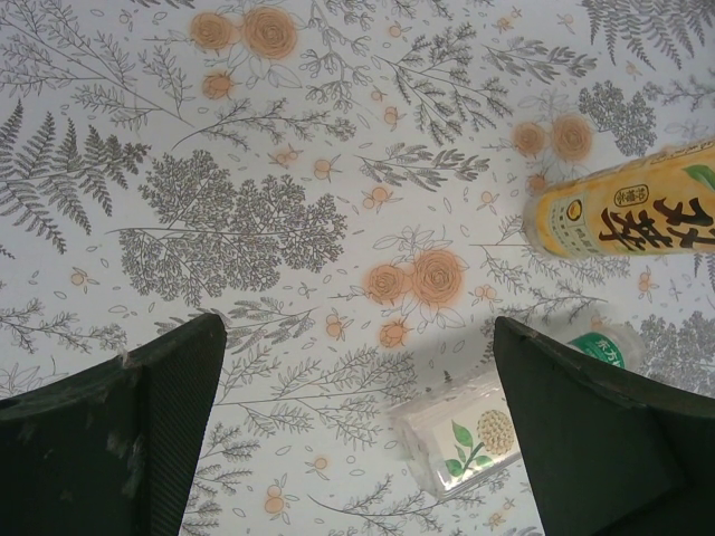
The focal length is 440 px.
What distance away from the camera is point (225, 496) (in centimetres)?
30.4

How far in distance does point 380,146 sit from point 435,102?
0.060 meters

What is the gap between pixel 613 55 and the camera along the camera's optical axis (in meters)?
0.386

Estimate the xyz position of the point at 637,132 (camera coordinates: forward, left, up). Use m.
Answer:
(0.389, -0.255, 0.123)

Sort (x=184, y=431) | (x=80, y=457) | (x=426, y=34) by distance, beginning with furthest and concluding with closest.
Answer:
(x=426, y=34)
(x=184, y=431)
(x=80, y=457)

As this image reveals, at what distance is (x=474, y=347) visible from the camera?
348mm

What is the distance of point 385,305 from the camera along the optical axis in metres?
0.333

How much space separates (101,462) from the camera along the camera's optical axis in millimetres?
78

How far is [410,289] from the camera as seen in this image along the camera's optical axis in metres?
0.337

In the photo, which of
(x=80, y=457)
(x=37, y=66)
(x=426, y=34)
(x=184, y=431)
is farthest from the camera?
(x=426, y=34)

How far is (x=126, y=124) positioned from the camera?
0.296 metres

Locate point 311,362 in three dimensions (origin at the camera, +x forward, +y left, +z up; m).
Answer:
(0.319, 0.031, -0.068)

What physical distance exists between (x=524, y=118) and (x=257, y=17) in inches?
8.89

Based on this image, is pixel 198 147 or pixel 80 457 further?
pixel 198 147

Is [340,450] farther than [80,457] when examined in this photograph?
Yes

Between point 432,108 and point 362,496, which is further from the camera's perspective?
point 432,108

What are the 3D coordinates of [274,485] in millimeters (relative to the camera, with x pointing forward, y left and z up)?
(311, 57, -155)

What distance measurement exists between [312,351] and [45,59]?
266mm

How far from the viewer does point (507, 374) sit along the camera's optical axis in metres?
0.136

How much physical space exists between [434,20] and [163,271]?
11.20 inches

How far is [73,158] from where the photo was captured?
28.8 centimetres

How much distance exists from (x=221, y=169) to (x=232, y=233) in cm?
4.7

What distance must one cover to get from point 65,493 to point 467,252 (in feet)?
1.034
